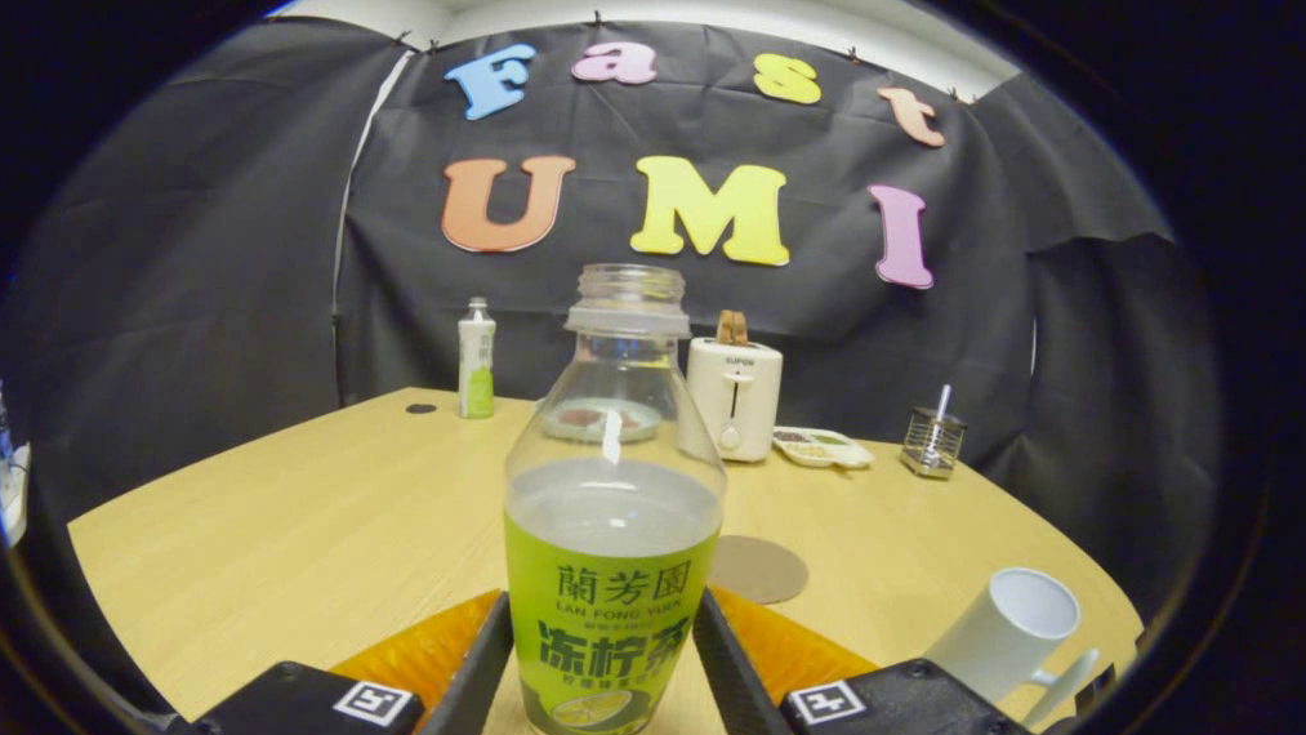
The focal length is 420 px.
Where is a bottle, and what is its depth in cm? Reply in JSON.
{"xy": [616, 479], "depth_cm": 9.7}
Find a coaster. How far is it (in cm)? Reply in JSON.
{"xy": [760, 569], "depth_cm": 26.3}
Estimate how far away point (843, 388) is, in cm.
75.8
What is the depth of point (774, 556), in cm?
28.3
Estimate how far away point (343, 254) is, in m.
0.73
